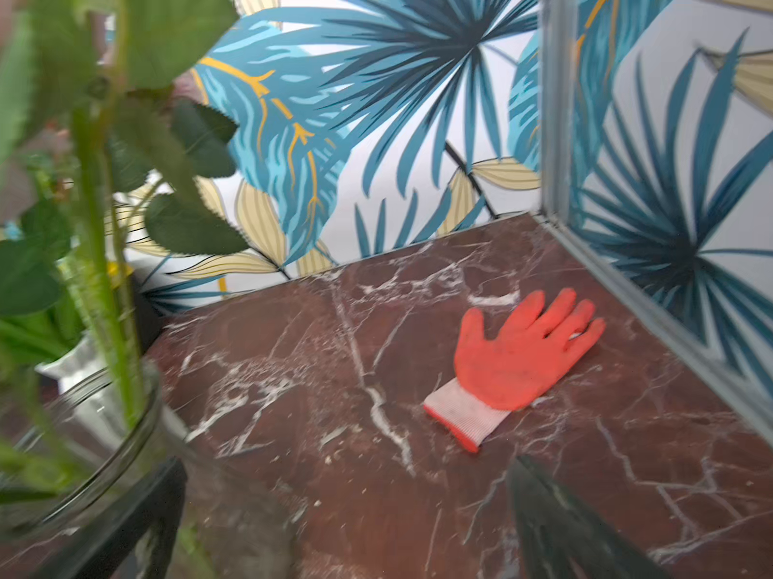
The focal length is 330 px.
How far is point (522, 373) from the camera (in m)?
0.348
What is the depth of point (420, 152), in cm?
58.2
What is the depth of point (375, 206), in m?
0.635
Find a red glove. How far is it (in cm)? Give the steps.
Location: (508, 368)
Endpoints: (435, 417), (572, 290)
Size in pixels = √((572 - 435)² + (417 - 290)²) = 187 px
Actual size ≈ 22.1 cm
Depth = focal length · actual size / size in pixels = 330 · 22.1 / 187 = 39.0 cm
